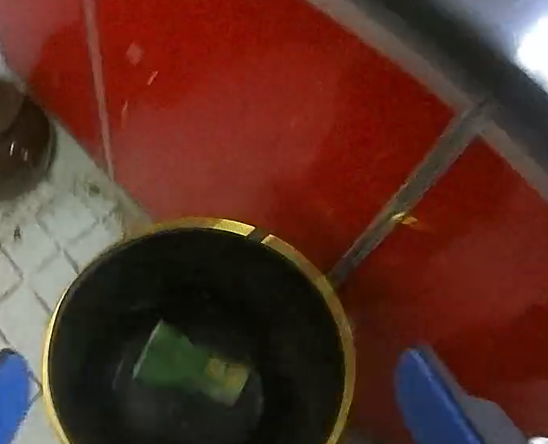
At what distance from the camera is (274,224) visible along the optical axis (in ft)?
1.643

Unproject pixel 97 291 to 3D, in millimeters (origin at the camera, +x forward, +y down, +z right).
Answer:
(406, 61, -154)

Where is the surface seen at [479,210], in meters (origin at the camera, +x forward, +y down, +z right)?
(0.289, -0.007, 0.130)

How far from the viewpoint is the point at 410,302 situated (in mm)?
412

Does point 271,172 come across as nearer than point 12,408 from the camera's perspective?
No

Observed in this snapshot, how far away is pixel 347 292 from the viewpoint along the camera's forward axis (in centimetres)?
48.2

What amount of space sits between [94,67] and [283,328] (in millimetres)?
395

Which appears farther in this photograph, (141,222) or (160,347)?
(141,222)

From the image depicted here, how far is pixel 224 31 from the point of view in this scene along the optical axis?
352mm

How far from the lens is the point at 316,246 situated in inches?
18.49

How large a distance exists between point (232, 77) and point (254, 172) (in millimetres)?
106

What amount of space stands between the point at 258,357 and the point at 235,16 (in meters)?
0.386

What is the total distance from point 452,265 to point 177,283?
11.29 inches

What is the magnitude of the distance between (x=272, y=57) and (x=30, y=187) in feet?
2.394

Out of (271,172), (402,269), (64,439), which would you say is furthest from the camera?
(271,172)

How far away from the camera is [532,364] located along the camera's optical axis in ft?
1.102

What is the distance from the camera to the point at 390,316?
452mm

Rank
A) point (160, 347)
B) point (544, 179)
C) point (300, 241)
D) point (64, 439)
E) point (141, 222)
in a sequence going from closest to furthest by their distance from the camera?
point (544, 179), point (64, 439), point (300, 241), point (160, 347), point (141, 222)

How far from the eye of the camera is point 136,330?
54.4 cm

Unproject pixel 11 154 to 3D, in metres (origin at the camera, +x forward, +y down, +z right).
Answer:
(0.775, -0.122, -0.464)

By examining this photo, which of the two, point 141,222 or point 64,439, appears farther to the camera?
point 141,222

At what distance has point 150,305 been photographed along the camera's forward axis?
52.9cm

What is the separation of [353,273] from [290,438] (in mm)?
176
